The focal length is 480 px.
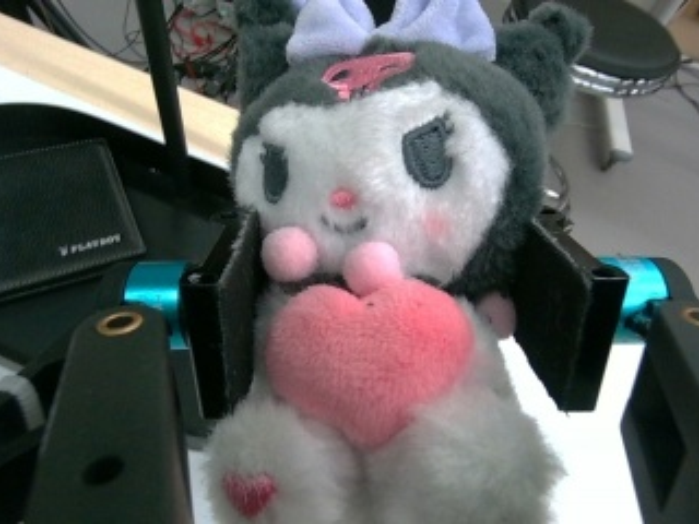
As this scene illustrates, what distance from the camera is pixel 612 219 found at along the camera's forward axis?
1329 mm

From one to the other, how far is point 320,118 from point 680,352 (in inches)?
2.78

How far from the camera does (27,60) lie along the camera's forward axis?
0.374 meters

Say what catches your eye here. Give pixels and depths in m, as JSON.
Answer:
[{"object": "small plush toy", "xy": [385, 252], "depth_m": 0.088}, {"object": "wallet", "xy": [18, 223], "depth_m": 0.269}]

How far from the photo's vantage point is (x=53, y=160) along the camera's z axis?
297mm

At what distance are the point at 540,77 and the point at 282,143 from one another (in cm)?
6.3

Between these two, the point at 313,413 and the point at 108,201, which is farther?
the point at 108,201

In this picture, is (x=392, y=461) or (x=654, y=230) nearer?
(x=392, y=461)

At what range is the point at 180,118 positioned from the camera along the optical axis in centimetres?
26.5

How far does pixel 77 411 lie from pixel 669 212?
1659 mm

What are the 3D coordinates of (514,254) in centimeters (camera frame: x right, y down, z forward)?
(3.4, -0.2, 9.7)

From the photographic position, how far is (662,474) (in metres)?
0.069

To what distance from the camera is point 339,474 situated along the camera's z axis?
7.4 centimetres

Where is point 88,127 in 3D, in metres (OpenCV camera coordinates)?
(-0.174, -0.090, 0.312)

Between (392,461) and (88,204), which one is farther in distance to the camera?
(88,204)

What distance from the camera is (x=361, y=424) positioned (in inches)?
2.95

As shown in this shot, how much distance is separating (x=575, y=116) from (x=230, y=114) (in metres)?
1.514

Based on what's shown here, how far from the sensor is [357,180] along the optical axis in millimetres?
88
